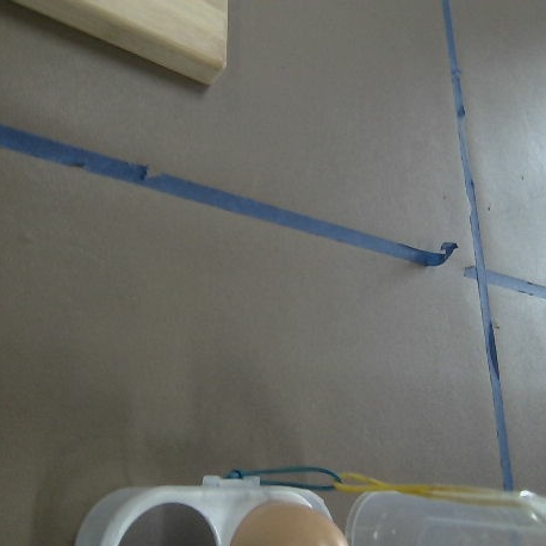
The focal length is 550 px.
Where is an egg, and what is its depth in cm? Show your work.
Location: (283, 537)
Edges: (234, 537), (343, 537)
Size in pixels = 343 - 234 = 109 px
Actual size ~ 4.3 cm
Distance = focal length * actual size / size in pixels = 550 * 4.3 / 109 = 21.7 cm
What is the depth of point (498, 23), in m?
0.53
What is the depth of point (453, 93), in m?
0.45
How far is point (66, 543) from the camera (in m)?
0.21
